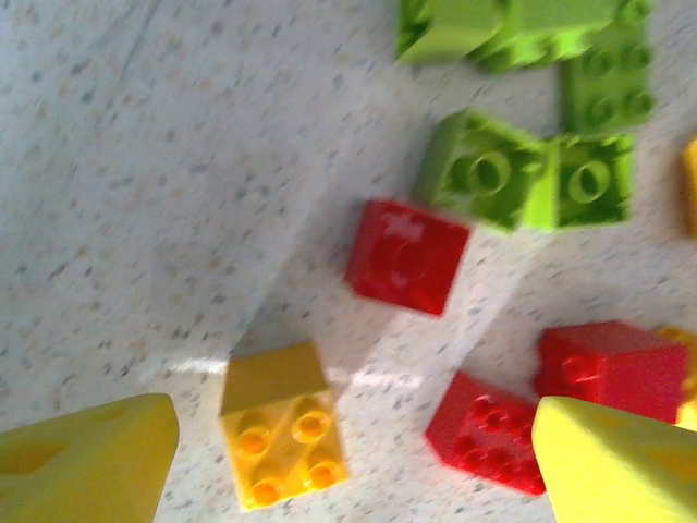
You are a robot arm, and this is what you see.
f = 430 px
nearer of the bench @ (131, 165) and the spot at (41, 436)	The spot at (41, 436).
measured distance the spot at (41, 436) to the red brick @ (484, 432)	13cm.
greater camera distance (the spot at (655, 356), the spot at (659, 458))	The spot at (655, 356).
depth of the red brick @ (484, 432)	15cm.
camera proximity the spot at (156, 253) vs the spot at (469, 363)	The spot at (156, 253).
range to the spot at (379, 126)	15cm.
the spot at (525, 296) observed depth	17cm.
